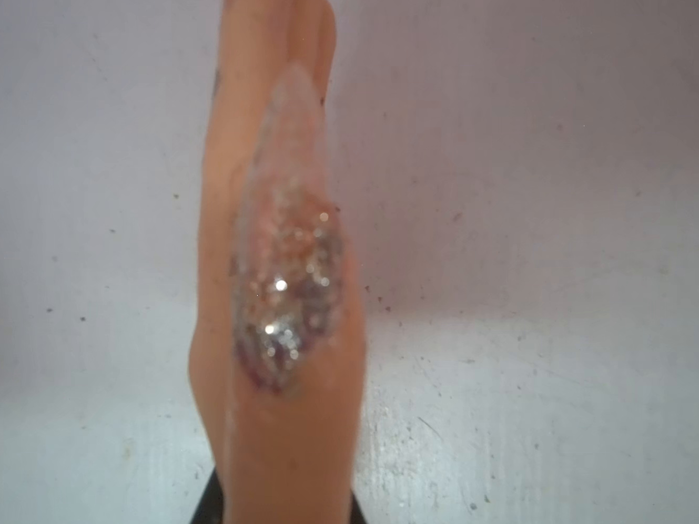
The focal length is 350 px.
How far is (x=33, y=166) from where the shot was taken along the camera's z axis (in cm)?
14.8

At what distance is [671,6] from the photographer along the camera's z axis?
139 millimetres

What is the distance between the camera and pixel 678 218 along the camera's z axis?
0.144 meters

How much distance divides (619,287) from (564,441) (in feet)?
0.192

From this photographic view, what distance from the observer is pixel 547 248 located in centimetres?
14.6

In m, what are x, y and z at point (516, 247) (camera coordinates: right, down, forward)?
(0.061, -0.005, 0.146)

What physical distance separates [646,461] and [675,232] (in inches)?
3.15

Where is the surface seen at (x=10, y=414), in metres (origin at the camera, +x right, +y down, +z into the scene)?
(-0.179, 0.076, 0.160)

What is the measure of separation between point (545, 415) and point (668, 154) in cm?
9.7

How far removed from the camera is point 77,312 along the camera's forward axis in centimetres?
15.3

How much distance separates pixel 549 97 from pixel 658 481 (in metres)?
0.139

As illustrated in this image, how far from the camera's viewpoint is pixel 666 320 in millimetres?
147

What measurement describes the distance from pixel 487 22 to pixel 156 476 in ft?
0.763

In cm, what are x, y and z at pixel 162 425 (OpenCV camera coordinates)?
(-9.1, 7.4, 15.8)

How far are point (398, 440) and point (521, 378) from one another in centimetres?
5.4

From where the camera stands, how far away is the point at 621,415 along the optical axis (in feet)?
0.494

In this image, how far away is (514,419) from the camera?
15.2 cm

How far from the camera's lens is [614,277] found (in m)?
0.146
